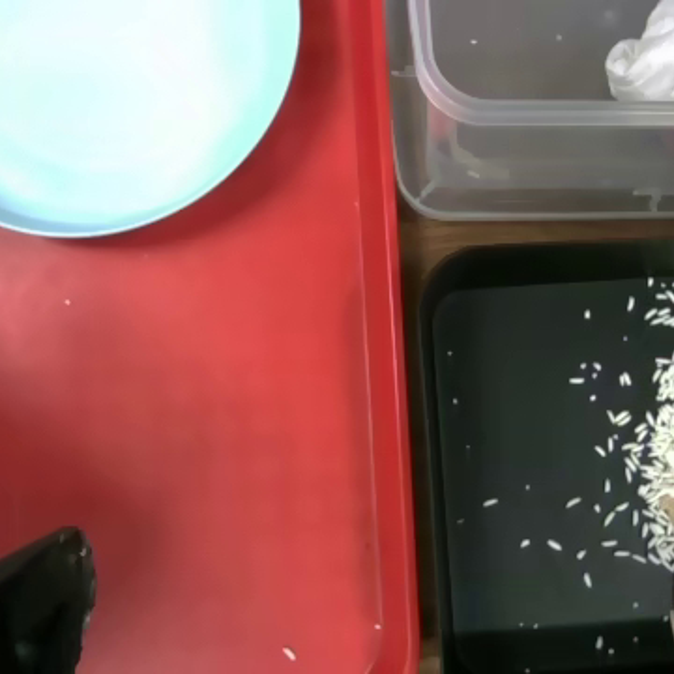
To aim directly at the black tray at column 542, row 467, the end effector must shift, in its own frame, down.
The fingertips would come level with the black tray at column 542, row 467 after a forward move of 0.14 m.
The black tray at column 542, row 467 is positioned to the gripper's right.
